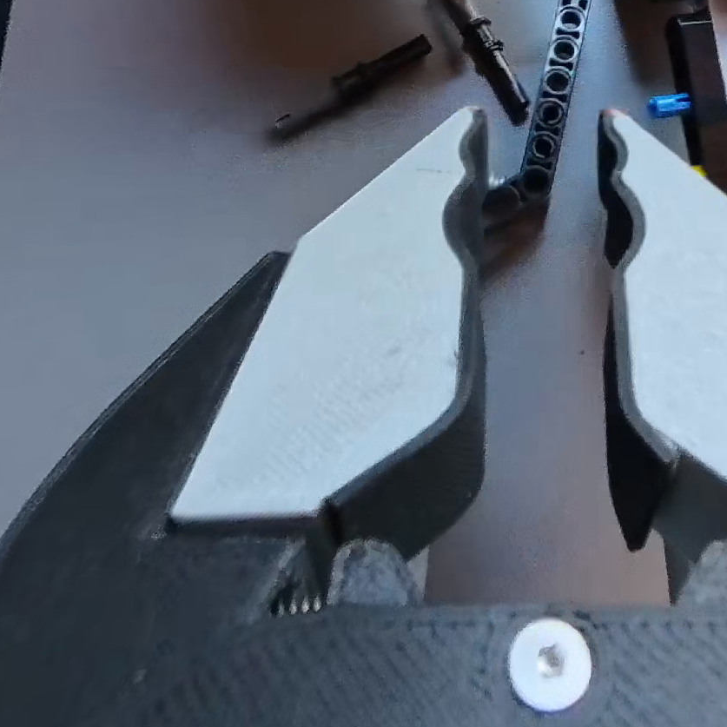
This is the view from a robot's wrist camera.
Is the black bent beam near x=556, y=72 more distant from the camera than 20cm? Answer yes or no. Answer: No.
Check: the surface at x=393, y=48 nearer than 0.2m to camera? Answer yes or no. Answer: Yes.
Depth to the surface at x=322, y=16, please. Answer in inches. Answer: I'd say 6.5in.
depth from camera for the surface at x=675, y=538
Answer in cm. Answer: I'd estimate 7.4cm.
